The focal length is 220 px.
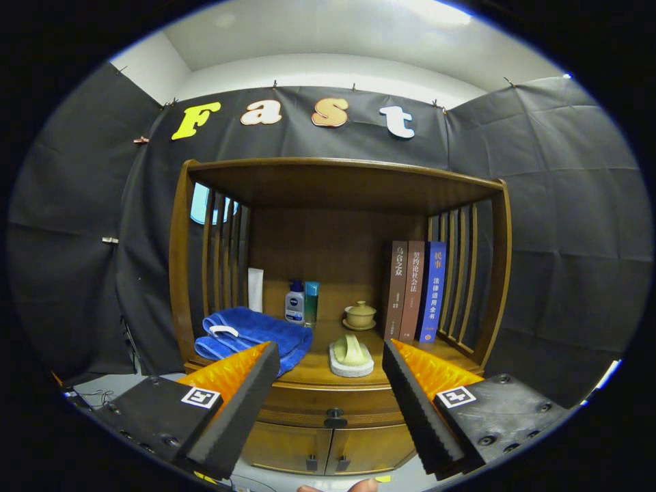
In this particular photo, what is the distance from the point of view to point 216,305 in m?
0.429

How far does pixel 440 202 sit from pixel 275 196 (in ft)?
1.231

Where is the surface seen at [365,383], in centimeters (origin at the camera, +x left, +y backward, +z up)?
(-5.8, -28.7, -24.9)

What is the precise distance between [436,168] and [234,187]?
3.531 ft

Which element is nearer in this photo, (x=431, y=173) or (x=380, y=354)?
(x=431, y=173)

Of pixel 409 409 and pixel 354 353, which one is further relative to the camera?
pixel 354 353

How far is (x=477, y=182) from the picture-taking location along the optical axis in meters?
0.298

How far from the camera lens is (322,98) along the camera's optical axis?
3.577ft

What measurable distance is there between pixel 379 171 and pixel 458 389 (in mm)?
318

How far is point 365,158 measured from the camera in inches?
41.16

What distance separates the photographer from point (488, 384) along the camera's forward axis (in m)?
0.055

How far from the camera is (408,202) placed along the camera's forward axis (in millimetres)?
487

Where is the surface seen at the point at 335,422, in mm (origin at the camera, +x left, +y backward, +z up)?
(-10, -251, -327)

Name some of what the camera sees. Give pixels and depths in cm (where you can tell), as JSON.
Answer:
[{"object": "cabinet", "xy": [337, 273], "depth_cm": 62.7}, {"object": "bright light", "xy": [436, 10]}]

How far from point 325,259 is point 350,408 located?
1.460 feet

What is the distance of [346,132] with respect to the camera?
1.058 meters

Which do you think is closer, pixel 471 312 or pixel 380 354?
pixel 380 354

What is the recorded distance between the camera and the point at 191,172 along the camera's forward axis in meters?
0.303
